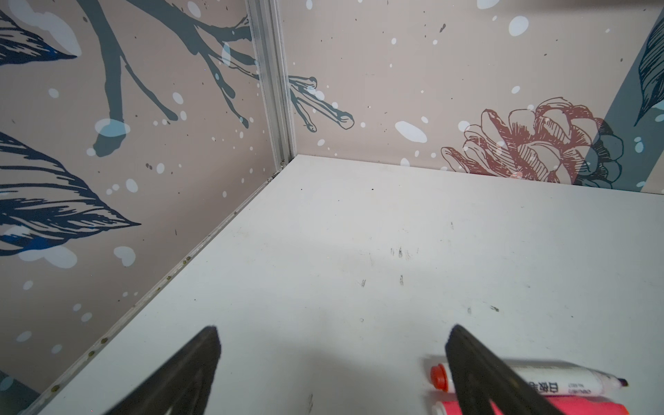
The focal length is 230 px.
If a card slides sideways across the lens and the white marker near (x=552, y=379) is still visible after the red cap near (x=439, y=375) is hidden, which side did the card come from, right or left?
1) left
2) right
1
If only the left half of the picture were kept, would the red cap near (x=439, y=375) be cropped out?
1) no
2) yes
2
